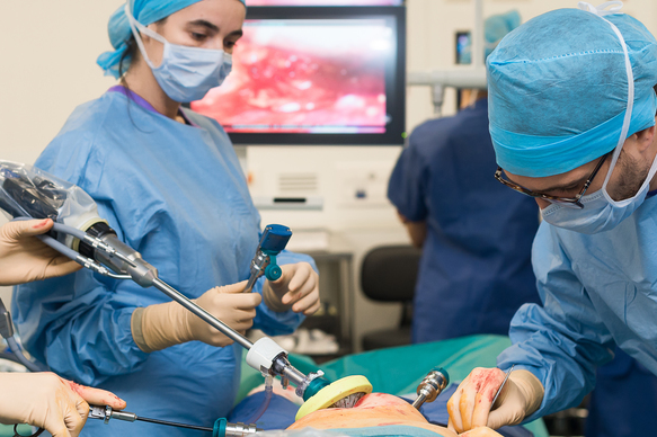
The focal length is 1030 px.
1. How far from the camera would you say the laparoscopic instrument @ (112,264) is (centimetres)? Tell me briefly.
From the viewpoint of this photo, the laparoscopic instrument @ (112,264) is 131.2 centimetres away.
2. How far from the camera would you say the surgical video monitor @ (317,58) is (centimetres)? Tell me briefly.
From the viewpoint of this photo, the surgical video monitor @ (317,58) is 220.4 centimetres away.
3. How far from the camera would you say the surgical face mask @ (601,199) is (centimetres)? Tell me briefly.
From the viewpoint of this photo, the surgical face mask @ (601,199) is 124.4 centimetres away.
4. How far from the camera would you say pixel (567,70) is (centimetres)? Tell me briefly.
From the viewpoint of this photo, pixel (567,70) is 119.2 centimetres away.
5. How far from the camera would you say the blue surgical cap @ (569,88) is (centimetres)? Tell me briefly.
From the viewpoint of this photo, the blue surgical cap @ (569,88) is 119.4 centimetres away.
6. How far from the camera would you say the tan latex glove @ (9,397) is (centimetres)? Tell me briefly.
From the viewpoint of this photo, the tan latex glove @ (9,397) is 120.9 centimetres away.
